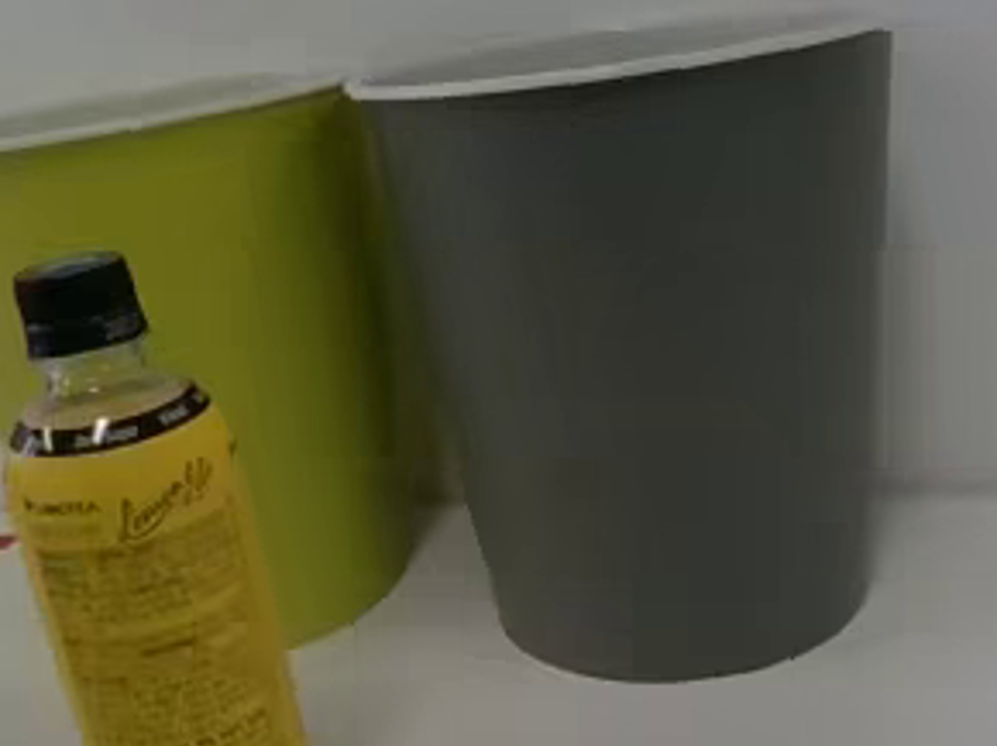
Can the hand, opened 30 centimeters, get around the gray bin?
yes
Tell which is farther away: the yellow bottle or the gray bin.
gray bin
